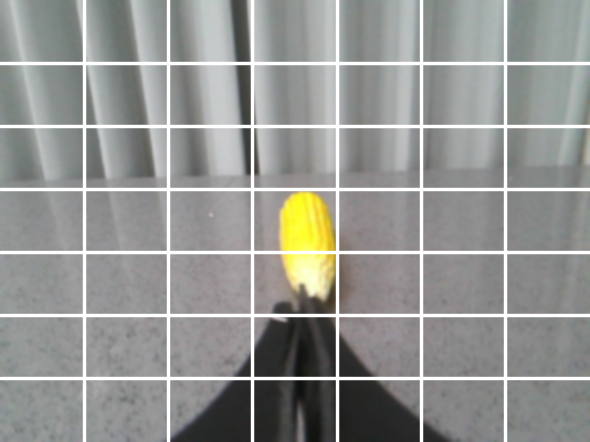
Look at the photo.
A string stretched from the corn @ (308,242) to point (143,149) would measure 51.9 centimetres.
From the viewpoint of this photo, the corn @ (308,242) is 36.1 centimetres away.
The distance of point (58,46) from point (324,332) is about 78.3 centimetres.
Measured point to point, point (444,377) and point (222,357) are 13.6 centimetres apart.
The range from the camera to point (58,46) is 72.1 centimetres.
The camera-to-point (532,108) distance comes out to 71.3 centimetres.
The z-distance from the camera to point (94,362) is 29.4 centimetres.
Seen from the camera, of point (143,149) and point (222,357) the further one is point (143,149).
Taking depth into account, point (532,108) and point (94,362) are 70.1 centimetres apart.
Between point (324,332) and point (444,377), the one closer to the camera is point (324,332).
